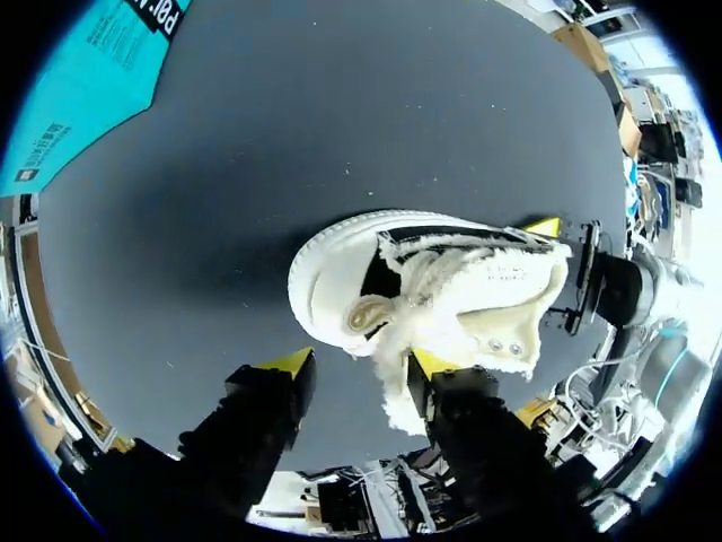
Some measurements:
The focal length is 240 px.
farther from camera (the surface at x=166, y=315 vs the surface at x=392, y=446) - the surface at x=392, y=446
the surface at x=481, y=189 depth from viewpoint - 7.6 in
camera depth of the surface at x=459, y=182 - 7.4 in
the surface at x=346, y=438 camera distance - 9.4 in
viewer distance to the surface at x=393, y=142 - 6.7 in
the surface at x=395, y=233 z distance from camera - 5.8 in
